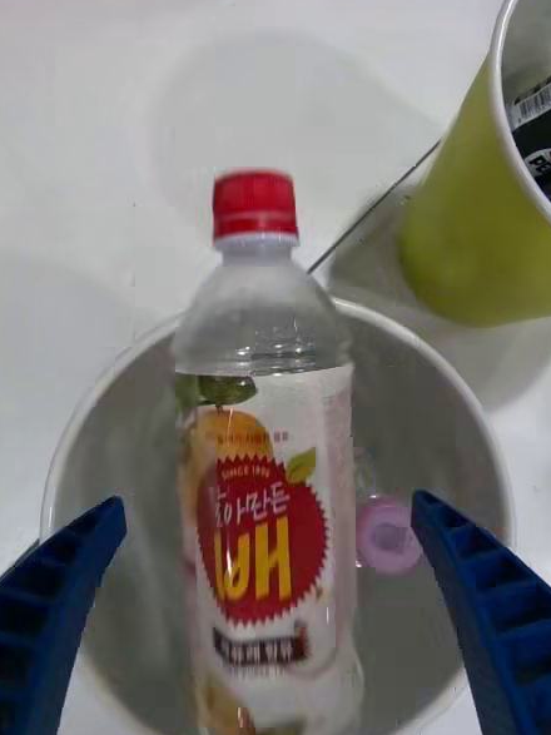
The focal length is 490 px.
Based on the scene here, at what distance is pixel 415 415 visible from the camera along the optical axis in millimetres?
269

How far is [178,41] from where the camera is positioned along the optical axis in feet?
1.58

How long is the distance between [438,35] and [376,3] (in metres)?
0.07

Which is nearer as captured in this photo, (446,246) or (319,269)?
(446,246)

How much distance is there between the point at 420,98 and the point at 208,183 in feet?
0.75

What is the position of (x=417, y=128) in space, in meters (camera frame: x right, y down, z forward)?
(0.139, -0.235, 0.481)

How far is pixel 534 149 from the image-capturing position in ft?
1.02

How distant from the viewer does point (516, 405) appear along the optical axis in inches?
18.00

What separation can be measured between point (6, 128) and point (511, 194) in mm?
455

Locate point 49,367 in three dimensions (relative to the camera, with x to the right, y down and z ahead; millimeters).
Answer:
(-202, 0, 437)

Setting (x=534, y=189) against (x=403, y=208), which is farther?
(x=403, y=208)

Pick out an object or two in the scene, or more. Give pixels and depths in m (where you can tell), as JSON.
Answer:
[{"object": "pink-capped bottle", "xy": [386, 536], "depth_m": 0.222}, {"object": "plastic bottle", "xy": [268, 493]}]

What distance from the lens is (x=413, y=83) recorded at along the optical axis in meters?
0.49

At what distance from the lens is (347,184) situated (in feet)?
1.54

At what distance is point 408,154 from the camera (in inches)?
18.77

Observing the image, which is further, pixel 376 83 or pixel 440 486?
pixel 376 83

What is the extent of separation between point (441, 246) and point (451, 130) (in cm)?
7.8

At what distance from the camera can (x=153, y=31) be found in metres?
0.48
